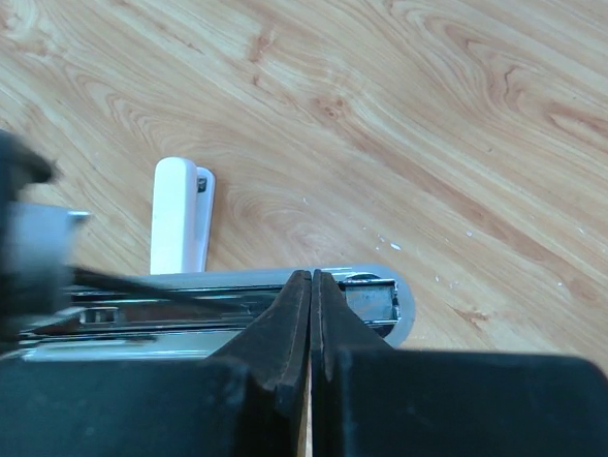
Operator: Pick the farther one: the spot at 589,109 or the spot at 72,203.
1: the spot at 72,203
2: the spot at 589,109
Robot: 1
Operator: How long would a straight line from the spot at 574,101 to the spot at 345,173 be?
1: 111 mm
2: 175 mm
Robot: 2
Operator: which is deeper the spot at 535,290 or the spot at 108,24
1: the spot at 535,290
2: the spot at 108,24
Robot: 2
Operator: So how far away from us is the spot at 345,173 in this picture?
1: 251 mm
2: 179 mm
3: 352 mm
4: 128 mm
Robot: 3
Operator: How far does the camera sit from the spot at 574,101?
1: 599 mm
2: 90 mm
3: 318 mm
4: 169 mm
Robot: 3
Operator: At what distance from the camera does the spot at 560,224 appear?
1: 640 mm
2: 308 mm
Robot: 2
